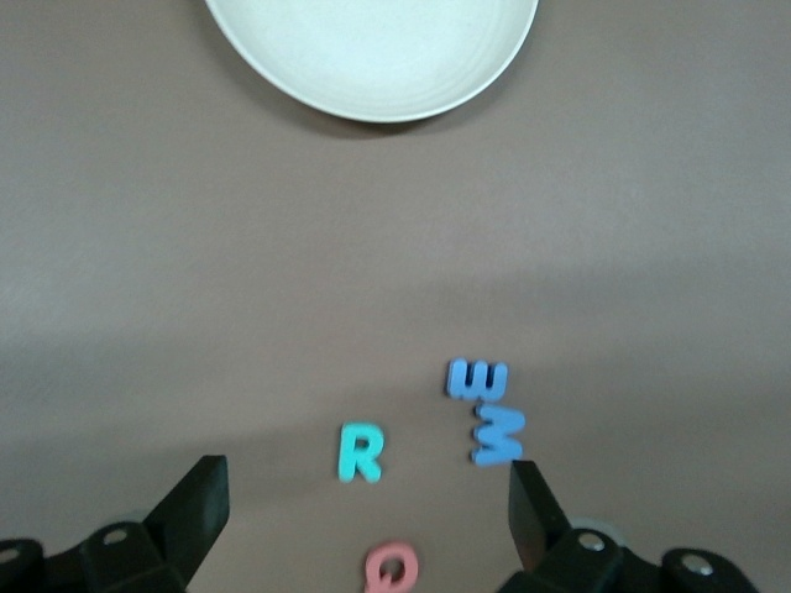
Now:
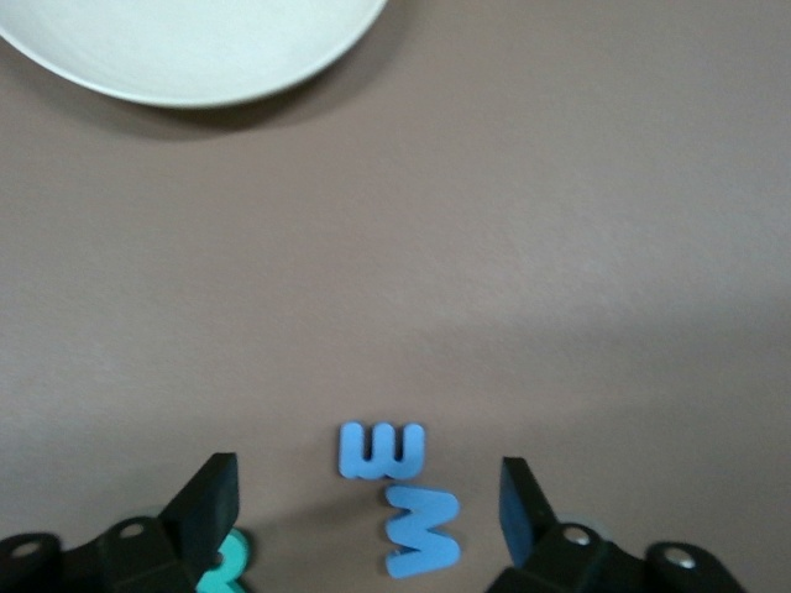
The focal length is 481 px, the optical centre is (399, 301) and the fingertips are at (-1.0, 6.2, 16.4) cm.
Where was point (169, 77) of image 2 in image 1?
[343, 87]
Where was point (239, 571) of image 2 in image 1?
[379, 452]
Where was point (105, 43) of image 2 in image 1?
[299, 55]
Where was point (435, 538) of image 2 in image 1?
[507, 441]
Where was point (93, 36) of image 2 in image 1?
[292, 49]
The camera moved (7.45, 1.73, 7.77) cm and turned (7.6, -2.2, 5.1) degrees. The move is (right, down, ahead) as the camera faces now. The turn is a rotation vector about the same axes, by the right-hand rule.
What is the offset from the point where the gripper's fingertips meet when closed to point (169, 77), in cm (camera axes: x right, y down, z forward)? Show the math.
Same point in image 1: (343, 87)
Lens distortion: small
With the camera's turn undone = (343, 87) rotated by (-7.6, 2.2, -5.1) degrees = (349, 165)
Disparity in x = 349 - 169 = 180 px
Pixels from centre = 349 - 399 = -50 px
Depth = (focal length * move right - pixels from centre * move ahead) / disparity = (481 * 7.45 - (-50) * 7.77) / 180 = (3583.45 - (-388.5)) / 180 = 3971.95 / 180 = 22.1 cm
Right of the camera ≈ -10.7 cm
Down from the camera ≈ -10.4 cm
From the fingertips = (right, down, depth) - fingertips = (-10.7, -10.4, 22.1) - (-1.0, 6.2, 16.4) = (-9.7, -16.6, 5.7) cm
Between the fingers? no
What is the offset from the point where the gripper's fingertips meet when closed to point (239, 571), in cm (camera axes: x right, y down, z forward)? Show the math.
Same point in image 1: (379, 452)
Lens distortion: small
With the camera's turn undone = (379, 452) rotated by (-7.6, 2.2, -5.1) degrees = (414, 526)
Disparity in x = 414 - 239 = 175 px
Pixels from centre = 414 - 399 = 15 px
Depth = (focal length * move right - pixels from centre * move ahead) / disparity = (481 * 7.45 - 15 * 7.77) / 175 = (3583.45 - 116.55) / 175 = 3466.9 / 175 = 19.8 cm
Right of the camera = (x - centre x) * depth / focal length = (239 - 399) * 19.8 / 481 = -6.6 cm
Down from the camera = (y - centre y) * depth / focal length = (571 - 301) * 19.8 / 481 = 11.1 cm
From the fingertips = (right, down, depth) - fingertips = (-6.6, 11.1, 19.8) - (-1.0, 6.2, 16.4) = (-5.6, 4.9, 3.4) cm
Between the fingers? no
